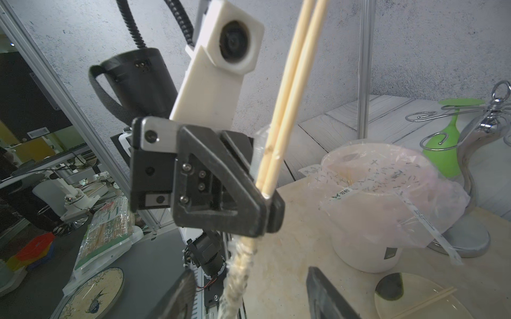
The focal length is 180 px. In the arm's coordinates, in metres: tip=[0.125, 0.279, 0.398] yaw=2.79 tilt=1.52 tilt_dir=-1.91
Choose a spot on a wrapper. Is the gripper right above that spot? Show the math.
Wrapper: pixel (240, 265)
Spot straight below the gripper: (253, 272)
Offset right in the image ≈ -0.006 m
Offset up in the image ≈ 0.001 m
Image right, in the arm's axes = (cos(yaw), sin(yaw)) = (cos(2.79), sin(2.79)) = (-0.939, 0.344)
Image up, in the arm's axes = (-sin(yaw), cos(yaw)) = (-0.344, -0.939)
Move = offset right × image right + offset up × image up = -0.006 × (-0.939, 0.344) + 0.001 × (-0.344, -0.939) = (0.005, -0.003) m
Goal = tip + move = (0.125, 0.279) + (0.005, -0.003) = (0.130, 0.276) m
Length of the move = √(0.005² + (-0.003)²) = 0.006 m
Lined up (within 0.02 m)? 0.006 < 0.02, so yes
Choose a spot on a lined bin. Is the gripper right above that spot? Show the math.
Lined bin: pixel (359, 257)
Spot straight below the gripper: (253, 272)
Offset right in the image ≈ 0.172 m
Offset up in the image ≈ 0.210 m
Image right, in the arm's axes = (cos(yaw), sin(yaw)) = (cos(2.79), sin(2.79)) = (-0.939, 0.344)
Image up, in the arm's axes = (-sin(yaw), cos(yaw)) = (-0.344, -0.939)
Move = offset right × image right + offset up × image up = 0.172 × (-0.939, 0.344) + 0.210 × (-0.344, -0.939) = (-0.234, -0.138) m
Goal = tip + move = (0.125, 0.279) + (-0.234, -0.138) = (-0.109, 0.141) m
Length of the move = √((-0.234)² + (-0.138)²) = 0.272 m
Lined up (within 0.02 m)? 0.272 ≥ 0.02, so no
